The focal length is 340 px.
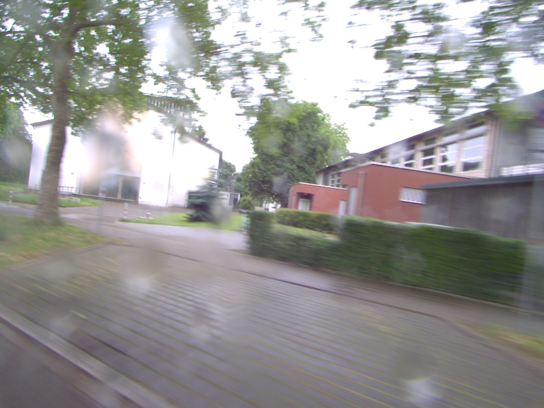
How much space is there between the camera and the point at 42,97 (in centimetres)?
1649

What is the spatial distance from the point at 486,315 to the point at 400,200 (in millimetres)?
12068

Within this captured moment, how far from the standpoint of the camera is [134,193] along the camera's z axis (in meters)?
46.0

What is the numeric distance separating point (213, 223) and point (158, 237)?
8.41 meters

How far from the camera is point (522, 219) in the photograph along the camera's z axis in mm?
8952

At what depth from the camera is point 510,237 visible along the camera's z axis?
9.22 meters

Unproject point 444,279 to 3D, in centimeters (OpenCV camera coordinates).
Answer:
(402, 171, 794)

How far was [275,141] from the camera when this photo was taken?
985cm

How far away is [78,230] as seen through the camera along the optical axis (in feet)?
34.6

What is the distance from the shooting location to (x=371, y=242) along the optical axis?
8.79m

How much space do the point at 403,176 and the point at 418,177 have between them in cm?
83

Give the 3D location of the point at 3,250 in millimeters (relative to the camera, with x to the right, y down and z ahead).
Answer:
(-5432, 907, 6580)

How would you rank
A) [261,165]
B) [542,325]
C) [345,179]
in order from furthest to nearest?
[261,165]
[345,179]
[542,325]

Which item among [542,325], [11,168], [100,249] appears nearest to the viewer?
[542,325]

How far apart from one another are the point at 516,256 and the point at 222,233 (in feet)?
37.3

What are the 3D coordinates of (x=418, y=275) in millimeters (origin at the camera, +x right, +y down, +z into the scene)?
(3534, 1680, 8211)

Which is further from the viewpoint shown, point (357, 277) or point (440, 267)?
point (357, 277)

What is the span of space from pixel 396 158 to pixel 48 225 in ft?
91.2

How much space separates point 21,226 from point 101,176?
128 feet

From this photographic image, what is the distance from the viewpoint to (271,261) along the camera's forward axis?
980 centimetres

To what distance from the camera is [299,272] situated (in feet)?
29.1

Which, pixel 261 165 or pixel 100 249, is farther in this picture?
pixel 261 165

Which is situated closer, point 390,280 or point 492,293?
point 492,293
